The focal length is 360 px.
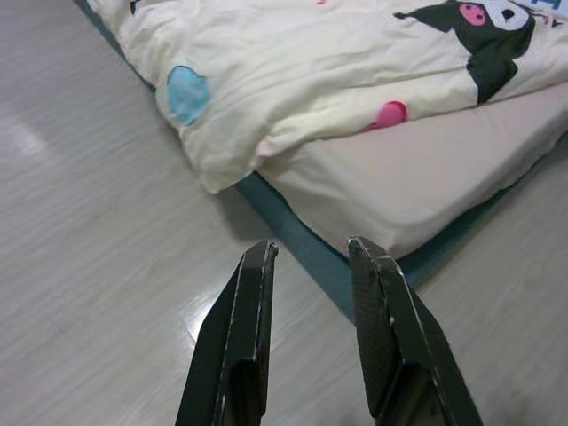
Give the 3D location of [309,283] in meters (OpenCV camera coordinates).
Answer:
(0.046, 0.148, 0.788)

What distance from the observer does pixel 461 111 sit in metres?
0.515

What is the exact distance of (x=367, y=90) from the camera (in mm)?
468

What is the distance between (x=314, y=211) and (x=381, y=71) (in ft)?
0.689

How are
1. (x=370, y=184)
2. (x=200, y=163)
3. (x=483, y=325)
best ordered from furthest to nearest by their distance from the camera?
(x=483, y=325)
(x=200, y=163)
(x=370, y=184)

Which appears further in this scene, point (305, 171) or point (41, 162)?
point (41, 162)

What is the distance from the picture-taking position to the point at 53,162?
871 millimetres

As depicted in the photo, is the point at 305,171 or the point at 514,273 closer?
the point at 305,171

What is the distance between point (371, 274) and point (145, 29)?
1.825 ft

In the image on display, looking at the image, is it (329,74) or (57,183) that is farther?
(57,183)

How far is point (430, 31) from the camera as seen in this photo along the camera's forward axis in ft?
1.622

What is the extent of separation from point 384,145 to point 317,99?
10.6 cm

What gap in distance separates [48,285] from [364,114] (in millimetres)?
711

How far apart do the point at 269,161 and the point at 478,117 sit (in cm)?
30.2

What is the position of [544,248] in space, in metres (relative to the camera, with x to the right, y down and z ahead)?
(0.622, 0.082, 0.888)

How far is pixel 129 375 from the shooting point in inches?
27.03

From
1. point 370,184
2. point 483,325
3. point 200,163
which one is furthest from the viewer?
point 483,325

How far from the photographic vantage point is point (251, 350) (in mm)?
68

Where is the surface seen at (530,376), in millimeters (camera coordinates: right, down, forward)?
(517, 345, 784)

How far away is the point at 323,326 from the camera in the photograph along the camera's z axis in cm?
74.7

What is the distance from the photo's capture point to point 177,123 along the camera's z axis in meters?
0.551

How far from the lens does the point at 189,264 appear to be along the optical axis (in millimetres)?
791

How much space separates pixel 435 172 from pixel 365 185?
0.098m
